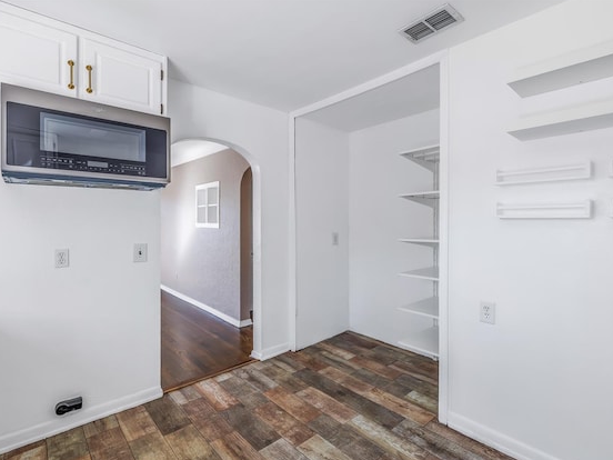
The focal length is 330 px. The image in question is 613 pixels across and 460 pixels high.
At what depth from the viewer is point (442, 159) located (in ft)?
6.99

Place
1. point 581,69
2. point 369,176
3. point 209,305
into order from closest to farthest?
1. point 581,69
2. point 369,176
3. point 209,305

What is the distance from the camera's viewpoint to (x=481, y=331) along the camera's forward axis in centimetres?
196

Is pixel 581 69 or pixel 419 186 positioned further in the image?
pixel 419 186

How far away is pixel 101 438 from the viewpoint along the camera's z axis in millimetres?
2061

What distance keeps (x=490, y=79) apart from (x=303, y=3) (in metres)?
1.16

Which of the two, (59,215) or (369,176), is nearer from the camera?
(59,215)

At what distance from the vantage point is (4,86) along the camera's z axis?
163 cm

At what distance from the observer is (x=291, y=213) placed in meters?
3.39

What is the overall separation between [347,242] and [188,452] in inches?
102

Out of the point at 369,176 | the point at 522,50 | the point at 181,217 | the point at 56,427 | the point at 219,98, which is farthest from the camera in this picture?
the point at 181,217

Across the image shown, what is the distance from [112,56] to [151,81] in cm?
23

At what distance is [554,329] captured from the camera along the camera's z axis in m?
1.68

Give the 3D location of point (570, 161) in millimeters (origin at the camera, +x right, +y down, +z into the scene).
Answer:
(1354, -350, 1621)

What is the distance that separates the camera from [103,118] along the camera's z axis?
1873mm

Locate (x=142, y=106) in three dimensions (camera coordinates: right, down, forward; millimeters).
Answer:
(-1037, -787, 2146)

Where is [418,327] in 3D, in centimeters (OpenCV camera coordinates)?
(114, 99, 330)

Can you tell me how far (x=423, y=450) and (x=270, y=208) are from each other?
7.56 ft

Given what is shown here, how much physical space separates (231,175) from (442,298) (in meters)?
3.36

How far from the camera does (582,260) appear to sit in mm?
1588

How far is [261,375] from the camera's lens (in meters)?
2.88

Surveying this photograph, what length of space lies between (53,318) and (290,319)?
1961 mm
